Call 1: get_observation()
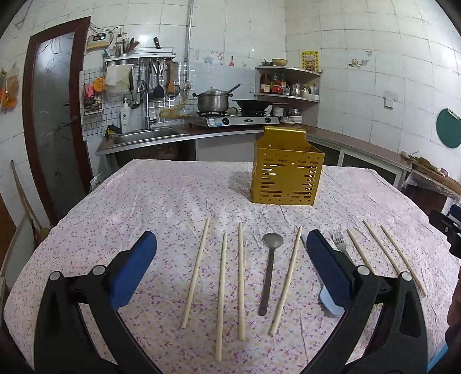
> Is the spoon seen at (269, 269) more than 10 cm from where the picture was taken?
yes
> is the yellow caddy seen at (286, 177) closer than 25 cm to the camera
no
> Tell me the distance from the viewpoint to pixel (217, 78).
Around 158.8 cm.
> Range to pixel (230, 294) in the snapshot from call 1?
Estimated at 21.2 cm.
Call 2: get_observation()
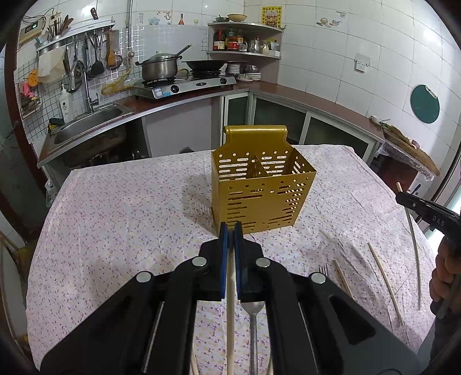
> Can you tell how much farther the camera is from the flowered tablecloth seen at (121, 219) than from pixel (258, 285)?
About 24.5 cm further away.
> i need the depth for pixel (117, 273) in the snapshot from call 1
6.6 cm from the camera.
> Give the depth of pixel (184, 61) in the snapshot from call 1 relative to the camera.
About 133.3 cm from the camera.
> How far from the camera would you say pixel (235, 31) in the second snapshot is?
Approximately 134.2 cm.
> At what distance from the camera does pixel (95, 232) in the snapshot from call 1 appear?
Somewhere near 28.3 cm.
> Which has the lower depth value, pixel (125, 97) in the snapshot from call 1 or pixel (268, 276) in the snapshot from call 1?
Should be pixel (268, 276) in the snapshot from call 1.
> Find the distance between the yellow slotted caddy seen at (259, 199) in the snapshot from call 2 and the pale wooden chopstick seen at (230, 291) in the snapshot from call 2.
About 17.4 cm, straight-line.
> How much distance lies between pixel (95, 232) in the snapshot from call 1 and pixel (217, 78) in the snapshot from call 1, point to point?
Somewhere around 175.7 cm.
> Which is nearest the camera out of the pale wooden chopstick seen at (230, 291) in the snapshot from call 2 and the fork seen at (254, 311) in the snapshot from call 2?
Going with the pale wooden chopstick.
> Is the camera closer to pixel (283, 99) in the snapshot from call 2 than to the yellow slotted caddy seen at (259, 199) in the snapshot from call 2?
no
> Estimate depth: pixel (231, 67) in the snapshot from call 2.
The camera is 162.6 cm from pixel (231, 67) in the snapshot from call 2.
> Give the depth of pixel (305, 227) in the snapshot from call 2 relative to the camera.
Approximately 33.2 cm.
